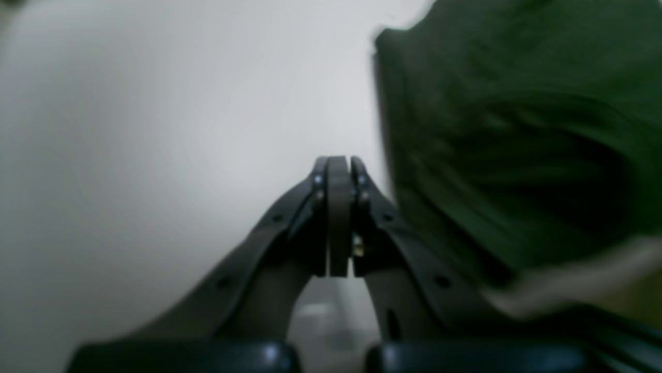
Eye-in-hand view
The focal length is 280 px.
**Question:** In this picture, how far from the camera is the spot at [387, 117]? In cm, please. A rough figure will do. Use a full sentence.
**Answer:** Measured from the camera, the spot at [387, 117] is 19 cm away.

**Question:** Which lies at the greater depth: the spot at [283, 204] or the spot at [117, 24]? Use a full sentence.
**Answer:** Between the spot at [283, 204] and the spot at [117, 24], the object deeper in the scene is the spot at [117, 24].

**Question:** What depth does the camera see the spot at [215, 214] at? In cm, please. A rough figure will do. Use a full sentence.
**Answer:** From the viewpoint of this photo, the spot at [215, 214] is 20 cm away.

